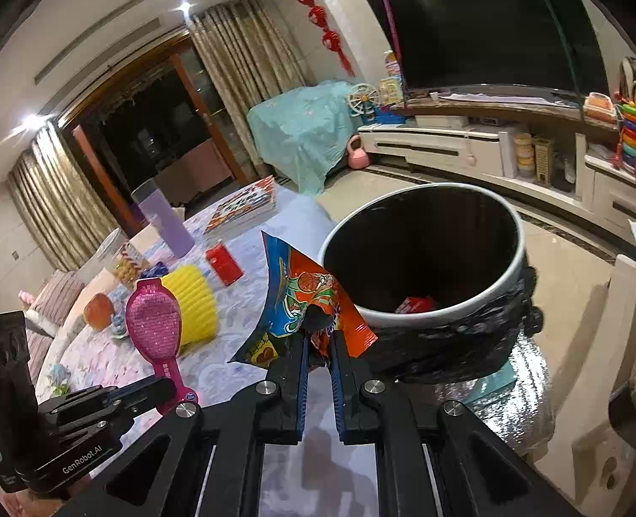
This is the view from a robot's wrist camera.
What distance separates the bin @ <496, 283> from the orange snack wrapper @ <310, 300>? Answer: I get 12.5 cm.
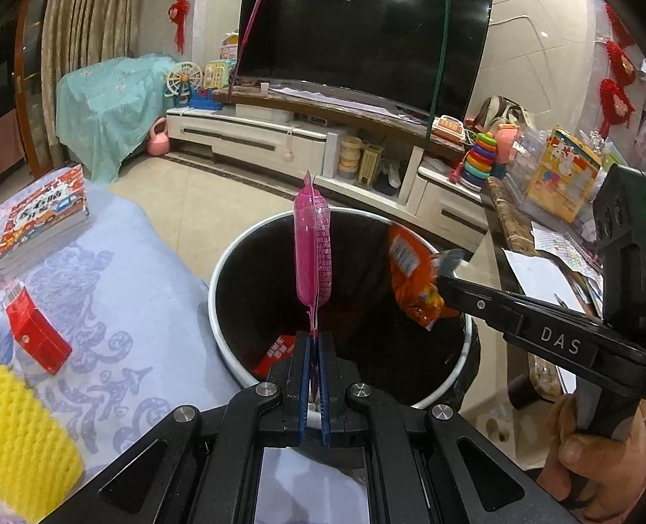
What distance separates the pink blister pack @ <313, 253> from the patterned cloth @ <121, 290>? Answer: I get 18.5 cm.
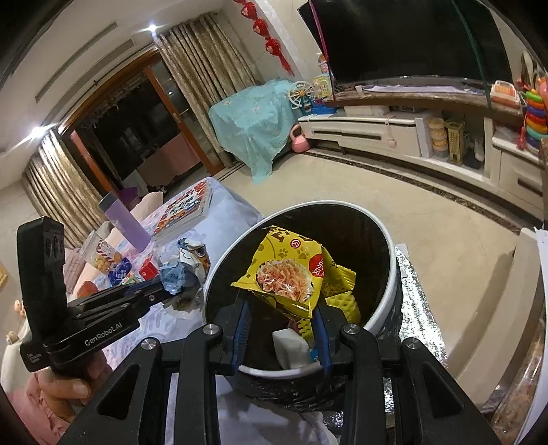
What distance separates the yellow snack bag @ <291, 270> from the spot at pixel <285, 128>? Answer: I get 190.8 cm.
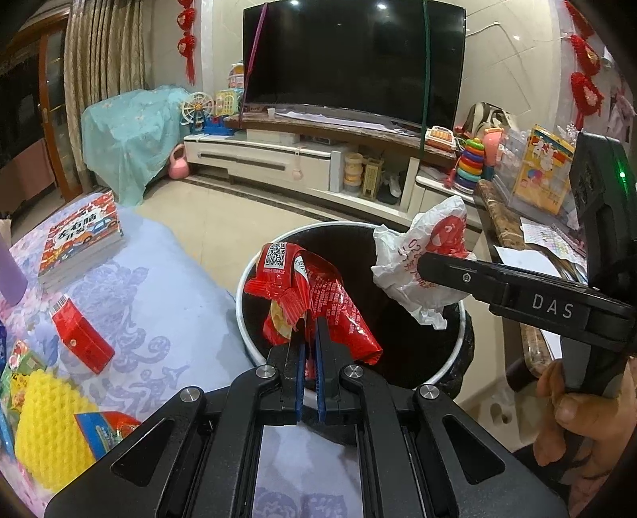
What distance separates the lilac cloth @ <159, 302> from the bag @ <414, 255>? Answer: I get 22.9 cm.
